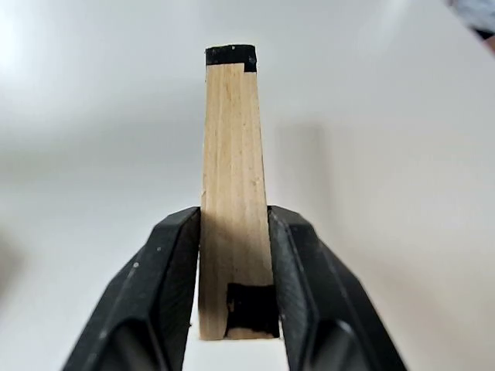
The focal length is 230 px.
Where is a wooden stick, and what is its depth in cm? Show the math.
Position in the image: (234, 255)
Endpoints: (203, 193), (264, 192)
Size in the image = √((264 − 203)² + (193 − 192)²) = 61 px
Actual size ≈ 2.6 cm
Depth = focal length × actual size / size in the image = 230 × 2.6 / 61 = 9.8 cm
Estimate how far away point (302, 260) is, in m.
0.062
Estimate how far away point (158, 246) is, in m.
0.067
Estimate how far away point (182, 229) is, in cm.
7.4
